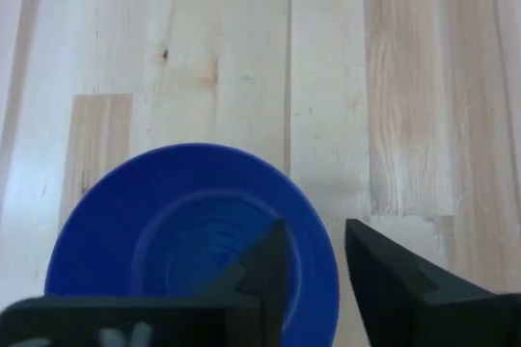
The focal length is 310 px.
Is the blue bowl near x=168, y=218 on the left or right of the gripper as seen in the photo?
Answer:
left
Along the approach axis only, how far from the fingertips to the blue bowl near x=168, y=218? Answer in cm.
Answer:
3.5 cm
